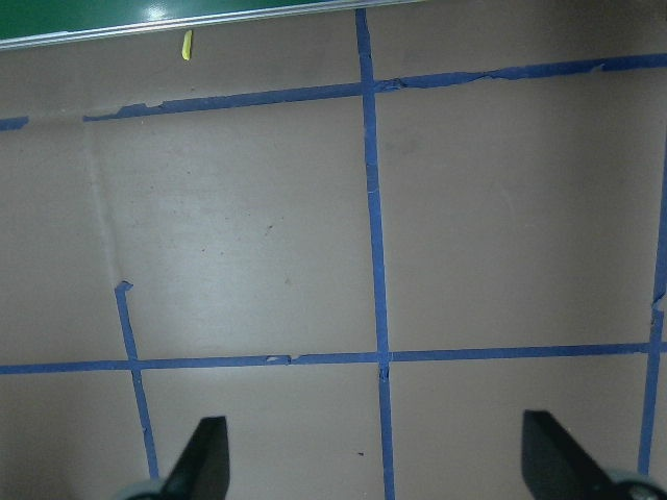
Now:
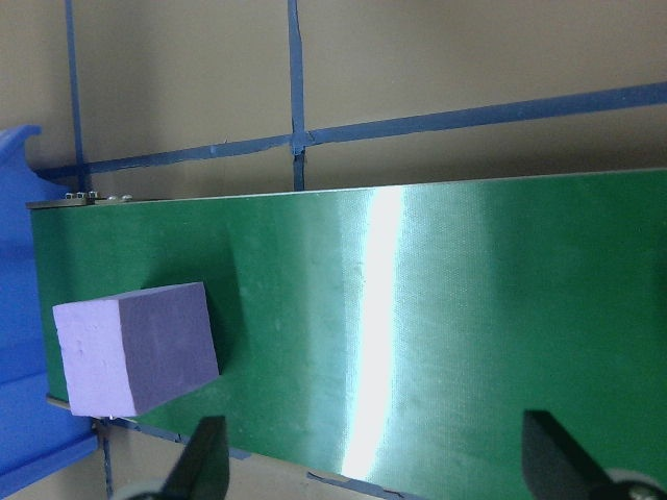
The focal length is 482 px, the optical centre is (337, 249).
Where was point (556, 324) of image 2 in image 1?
out of view
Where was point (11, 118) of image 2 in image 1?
out of view
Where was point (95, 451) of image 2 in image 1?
out of view
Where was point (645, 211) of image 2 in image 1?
out of view
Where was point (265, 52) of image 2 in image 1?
out of view
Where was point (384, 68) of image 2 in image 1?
out of view
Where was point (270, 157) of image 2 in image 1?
out of view
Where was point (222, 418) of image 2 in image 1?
on the gripper
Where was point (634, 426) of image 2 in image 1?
out of view
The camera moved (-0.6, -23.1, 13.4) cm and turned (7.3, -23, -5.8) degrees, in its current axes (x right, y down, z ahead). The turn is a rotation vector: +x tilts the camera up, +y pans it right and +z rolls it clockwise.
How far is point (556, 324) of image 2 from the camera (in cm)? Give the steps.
In image 1: out of view, so can't triangulate
Depth by eye ≈ 19.8 cm
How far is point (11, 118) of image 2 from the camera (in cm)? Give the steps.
In image 1: out of view, so can't triangulate
Depth by eye ≈ 49.1 cm
